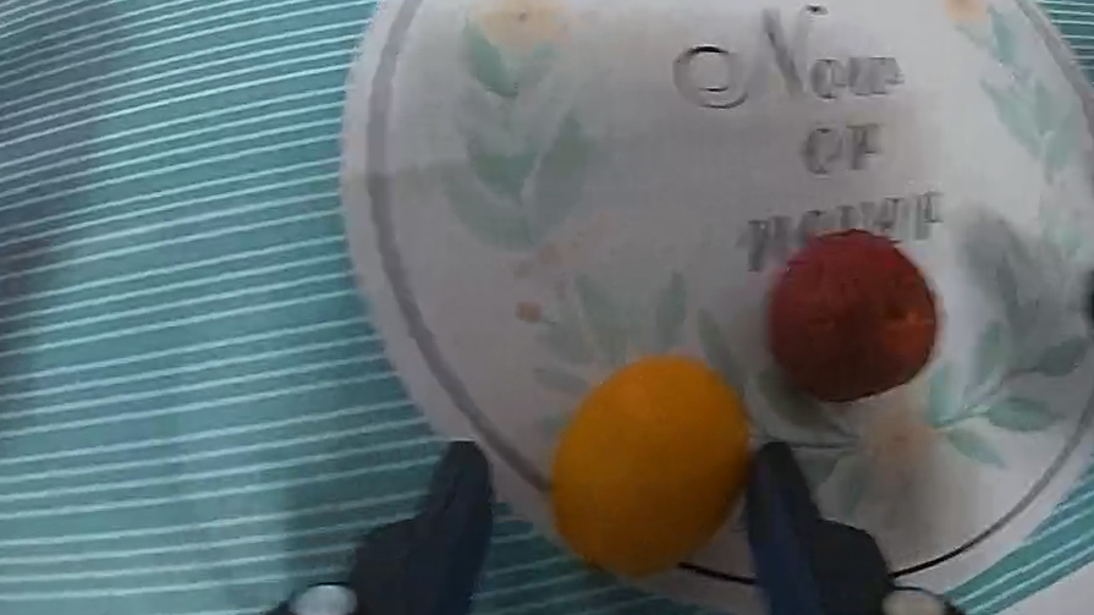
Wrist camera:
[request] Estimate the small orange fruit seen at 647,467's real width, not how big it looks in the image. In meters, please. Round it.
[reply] 0.03
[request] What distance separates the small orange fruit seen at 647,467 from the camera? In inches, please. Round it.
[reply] 4
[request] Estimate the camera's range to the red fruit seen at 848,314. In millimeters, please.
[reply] 126
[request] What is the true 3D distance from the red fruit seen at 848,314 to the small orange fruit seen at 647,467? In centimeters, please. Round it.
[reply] 5
